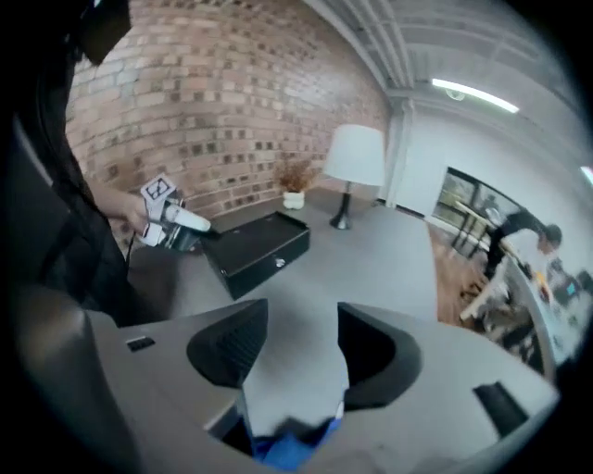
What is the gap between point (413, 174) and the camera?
2.34 metres

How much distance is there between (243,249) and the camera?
0.957 ft

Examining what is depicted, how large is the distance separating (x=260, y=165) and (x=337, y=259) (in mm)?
681

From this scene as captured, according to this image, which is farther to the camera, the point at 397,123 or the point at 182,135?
the point at 397,123

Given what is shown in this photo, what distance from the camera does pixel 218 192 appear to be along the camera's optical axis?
63.8 cm

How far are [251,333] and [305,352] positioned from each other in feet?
0.56

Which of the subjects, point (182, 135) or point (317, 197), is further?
point (317, 197)

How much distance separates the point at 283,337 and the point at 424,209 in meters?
3.62

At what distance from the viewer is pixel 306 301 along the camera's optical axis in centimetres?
27.6

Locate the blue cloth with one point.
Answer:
(288, 447)

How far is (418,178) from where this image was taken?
229.0cm

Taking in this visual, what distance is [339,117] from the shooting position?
105.9cm

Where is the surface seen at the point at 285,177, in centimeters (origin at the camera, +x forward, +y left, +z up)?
(58.2, 4.9, 24.9)

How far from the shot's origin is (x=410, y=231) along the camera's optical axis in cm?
55.2

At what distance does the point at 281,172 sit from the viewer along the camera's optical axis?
0.59m

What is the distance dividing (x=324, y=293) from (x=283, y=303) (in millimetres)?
94

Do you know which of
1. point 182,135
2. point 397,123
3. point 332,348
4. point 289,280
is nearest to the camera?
point 332,348

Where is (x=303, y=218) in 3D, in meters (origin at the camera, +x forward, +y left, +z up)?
(0.592, -0.026, 0.066)
